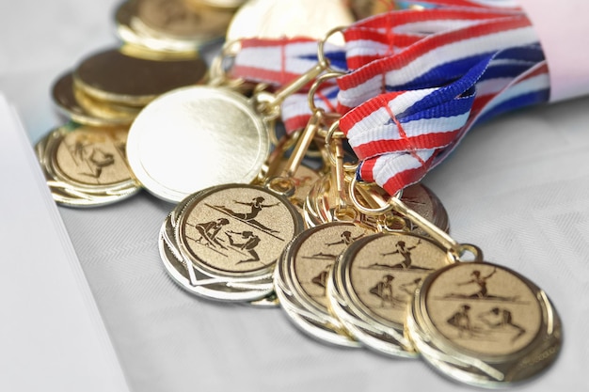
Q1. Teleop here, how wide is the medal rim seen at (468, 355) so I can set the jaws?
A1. 4.9 centimeters

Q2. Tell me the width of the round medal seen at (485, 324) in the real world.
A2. It's about 4.9 centimeters across.

